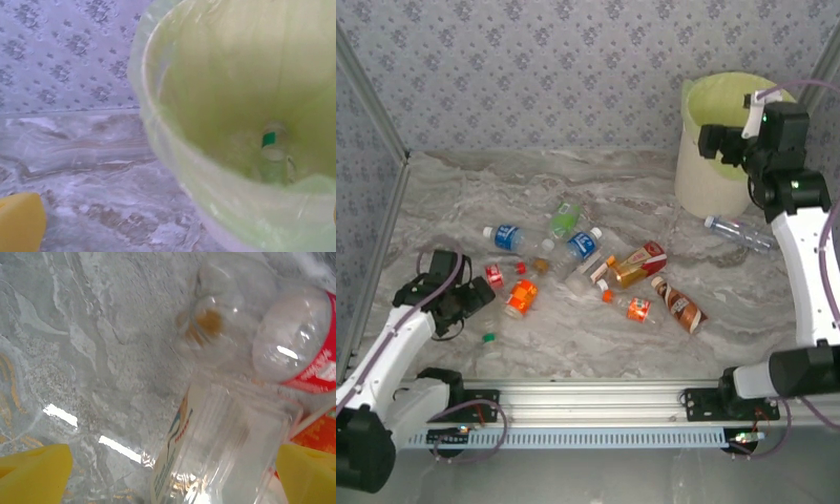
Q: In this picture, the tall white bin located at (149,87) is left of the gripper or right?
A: left
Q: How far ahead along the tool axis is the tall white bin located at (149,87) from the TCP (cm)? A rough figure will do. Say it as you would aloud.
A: sixteen centimetres
